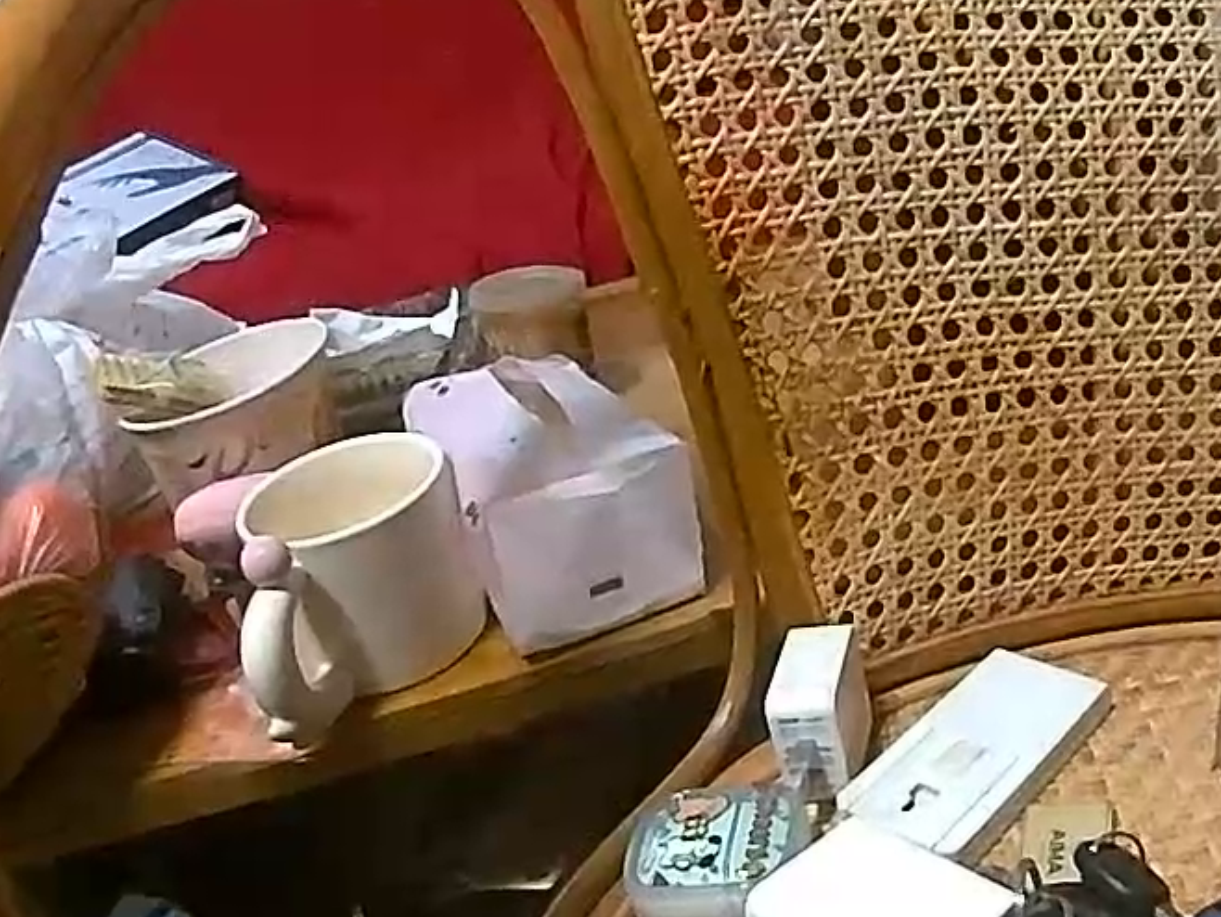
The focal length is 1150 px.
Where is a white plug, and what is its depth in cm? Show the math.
Pixel: (821, 702)
Edge pixels: (818, 626), (818, 806)
Apparent size = 806 - 626 = 180 px
Actual size ≈ 6.4 cm
Depth = focal length × actual size / apparent size = 1150 × 6.4 / 180 = 40.9 cm
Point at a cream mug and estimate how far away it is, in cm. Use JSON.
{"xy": [364, 570], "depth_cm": 46.7}
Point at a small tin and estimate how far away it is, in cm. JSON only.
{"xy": [696, 860], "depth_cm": 34.7}
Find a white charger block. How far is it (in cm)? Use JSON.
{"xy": [878, 910], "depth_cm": 31.1}
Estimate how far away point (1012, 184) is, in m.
0.389
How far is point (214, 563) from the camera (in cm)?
57.1
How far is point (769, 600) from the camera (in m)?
0.435
